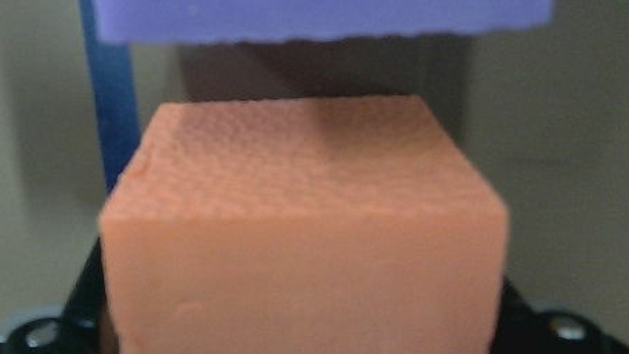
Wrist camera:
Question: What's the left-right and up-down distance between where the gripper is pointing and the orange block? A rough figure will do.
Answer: 0 centimeters to the right, 3 centimeters up.

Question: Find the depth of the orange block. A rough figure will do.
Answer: 10 centimeters.

